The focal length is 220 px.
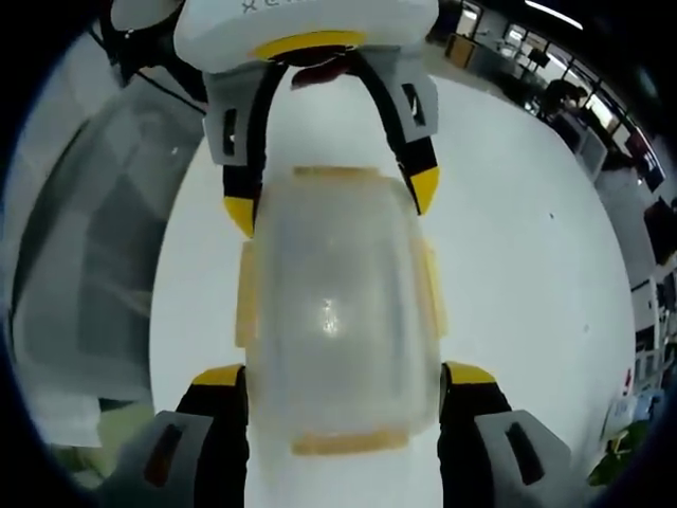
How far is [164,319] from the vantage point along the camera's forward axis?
0.171m

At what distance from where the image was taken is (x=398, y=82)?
78 millimetres

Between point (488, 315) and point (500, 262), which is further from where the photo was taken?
point (500, 262)

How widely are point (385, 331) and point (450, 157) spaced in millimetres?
275

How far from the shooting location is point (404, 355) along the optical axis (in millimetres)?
139

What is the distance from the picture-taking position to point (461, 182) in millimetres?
259

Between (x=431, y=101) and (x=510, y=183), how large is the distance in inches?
11.96

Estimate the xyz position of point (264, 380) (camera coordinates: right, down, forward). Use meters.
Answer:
(-0.050, 0.079, 0.126)

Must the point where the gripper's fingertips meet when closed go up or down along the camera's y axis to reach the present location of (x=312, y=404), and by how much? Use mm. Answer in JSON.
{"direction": "down", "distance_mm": 39}

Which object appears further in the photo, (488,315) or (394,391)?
(488,315)

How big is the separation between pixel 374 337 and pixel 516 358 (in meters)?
0.184

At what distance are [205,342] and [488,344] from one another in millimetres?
274

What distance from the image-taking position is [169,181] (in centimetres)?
24.3

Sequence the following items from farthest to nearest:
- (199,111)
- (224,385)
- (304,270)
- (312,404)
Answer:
(199,111), (304,270), (312,404), (224,385)

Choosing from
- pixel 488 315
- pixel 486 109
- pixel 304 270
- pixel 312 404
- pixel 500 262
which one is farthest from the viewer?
pixel 486 109

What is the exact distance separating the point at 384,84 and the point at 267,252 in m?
0.133

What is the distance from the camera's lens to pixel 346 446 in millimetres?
110

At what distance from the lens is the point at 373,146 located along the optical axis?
0.886 ft

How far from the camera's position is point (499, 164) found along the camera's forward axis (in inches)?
11.49

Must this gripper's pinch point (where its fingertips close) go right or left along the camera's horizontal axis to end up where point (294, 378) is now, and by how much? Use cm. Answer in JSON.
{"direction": "left", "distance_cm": 4.2}

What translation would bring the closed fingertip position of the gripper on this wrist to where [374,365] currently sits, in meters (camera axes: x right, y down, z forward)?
(0.011, 0.014, 0.007)

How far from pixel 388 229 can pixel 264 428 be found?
0.175 m

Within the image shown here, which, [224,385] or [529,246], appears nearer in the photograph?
[224,385]

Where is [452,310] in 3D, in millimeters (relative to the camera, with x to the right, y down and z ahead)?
(106, 49, 193)

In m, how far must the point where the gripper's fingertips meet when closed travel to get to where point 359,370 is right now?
0.018

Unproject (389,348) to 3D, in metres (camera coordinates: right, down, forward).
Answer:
(0.033, 0.060, 0.140)

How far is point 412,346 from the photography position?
141 millimetres
